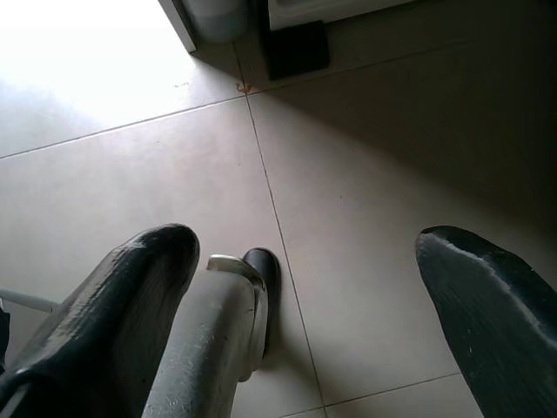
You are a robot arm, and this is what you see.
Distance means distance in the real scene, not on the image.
line length the point at column 115, row 42 to the point at column 180, row 138 = 9 in
depth to the point at column 361, row 333 = 25 in
estimated depth of the point at column 225, row 146 = 26 in
range to the point at column 180, row 138 = 26 in
the point at column 61, row 201 z distance from camera = 26 in
